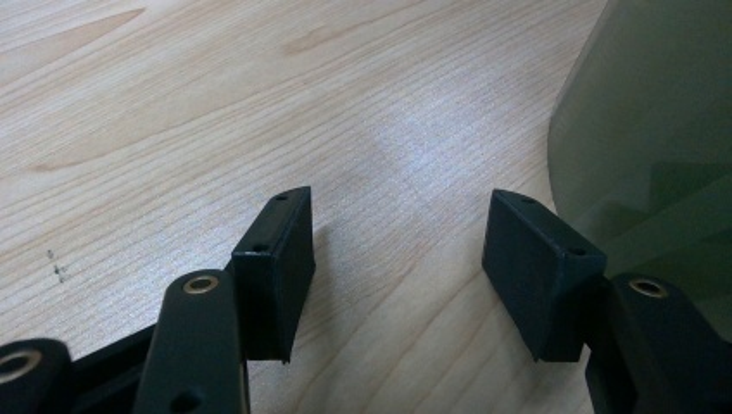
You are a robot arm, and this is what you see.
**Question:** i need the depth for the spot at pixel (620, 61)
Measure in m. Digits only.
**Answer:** 0.083

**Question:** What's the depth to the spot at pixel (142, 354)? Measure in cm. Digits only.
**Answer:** 6.5

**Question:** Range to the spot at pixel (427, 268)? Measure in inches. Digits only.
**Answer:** 4.3

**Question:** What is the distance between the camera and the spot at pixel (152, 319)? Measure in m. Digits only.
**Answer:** 0.101

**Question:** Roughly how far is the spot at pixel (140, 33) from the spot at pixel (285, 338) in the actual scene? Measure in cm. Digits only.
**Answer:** 13.9

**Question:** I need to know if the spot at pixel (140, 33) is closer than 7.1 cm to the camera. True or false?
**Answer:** False

